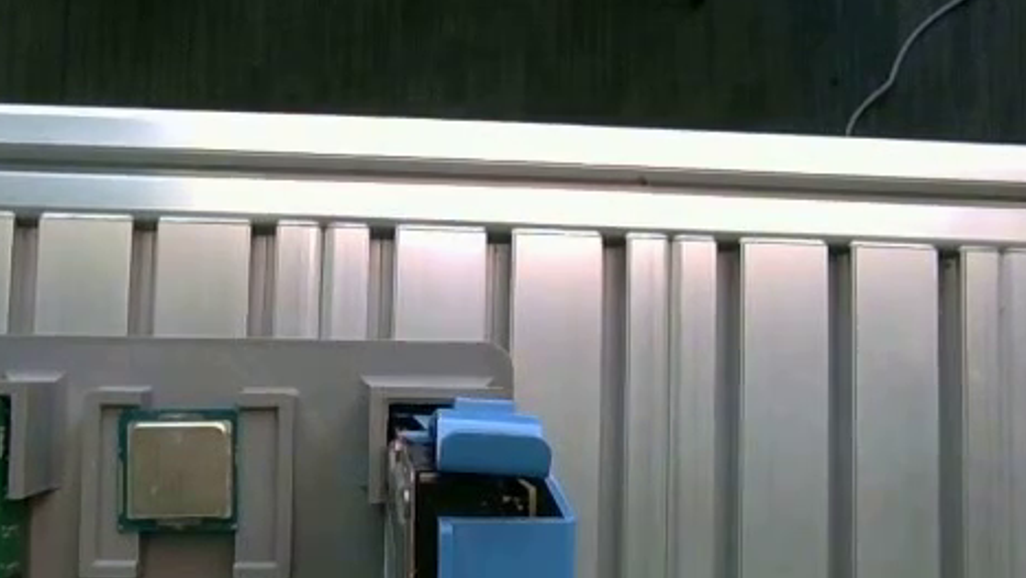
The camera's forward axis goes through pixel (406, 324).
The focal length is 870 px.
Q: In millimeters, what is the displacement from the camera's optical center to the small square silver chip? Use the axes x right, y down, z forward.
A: [-70, 41, 265]
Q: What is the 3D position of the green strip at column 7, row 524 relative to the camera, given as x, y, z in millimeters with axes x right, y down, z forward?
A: [-119, 60, 258]
